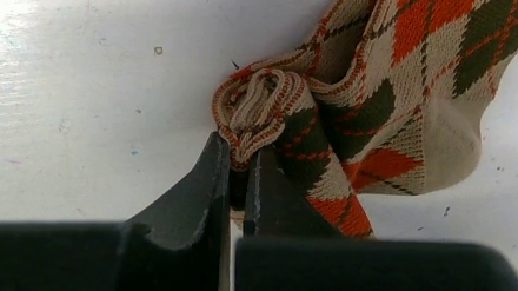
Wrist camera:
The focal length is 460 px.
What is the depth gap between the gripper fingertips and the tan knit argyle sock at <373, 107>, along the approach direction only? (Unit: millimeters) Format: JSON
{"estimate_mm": 14}
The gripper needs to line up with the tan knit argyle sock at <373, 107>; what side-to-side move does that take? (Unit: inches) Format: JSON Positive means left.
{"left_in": -1.7}
